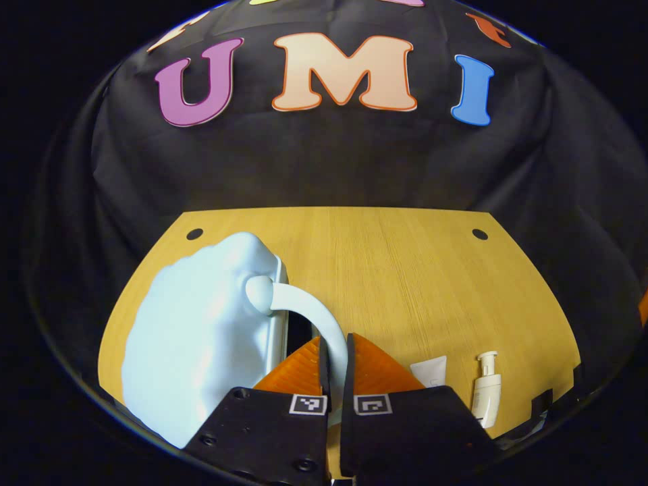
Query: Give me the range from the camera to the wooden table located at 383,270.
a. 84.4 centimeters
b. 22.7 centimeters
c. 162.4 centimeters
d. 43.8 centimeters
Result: d. 43.8 centimeters
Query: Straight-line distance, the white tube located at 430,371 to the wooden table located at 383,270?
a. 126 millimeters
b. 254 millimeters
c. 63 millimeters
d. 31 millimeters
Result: b. 254 millimeters
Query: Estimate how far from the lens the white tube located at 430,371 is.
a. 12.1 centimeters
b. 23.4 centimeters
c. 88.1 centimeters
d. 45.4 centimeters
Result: b. 23.4 centimeters
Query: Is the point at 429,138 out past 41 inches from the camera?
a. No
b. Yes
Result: a. No
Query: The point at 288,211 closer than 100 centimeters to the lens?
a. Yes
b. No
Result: a. Yes
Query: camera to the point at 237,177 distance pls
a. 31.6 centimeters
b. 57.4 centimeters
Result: b. 57.4 centimeters
